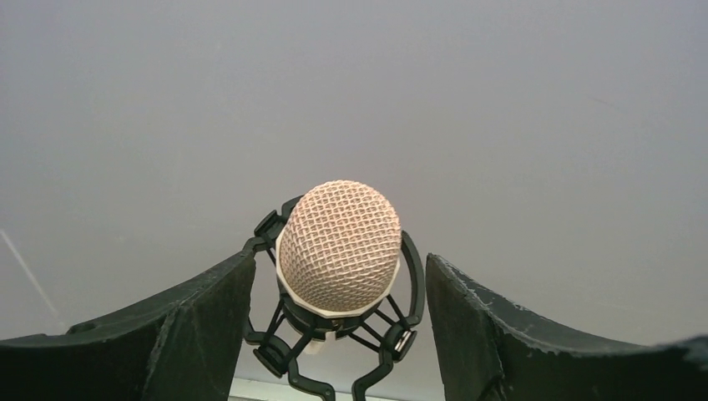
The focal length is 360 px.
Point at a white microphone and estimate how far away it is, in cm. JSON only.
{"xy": [337, 242], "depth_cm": 11.6}
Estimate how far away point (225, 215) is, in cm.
26.2
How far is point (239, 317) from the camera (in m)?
0.128
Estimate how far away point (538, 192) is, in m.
0.222
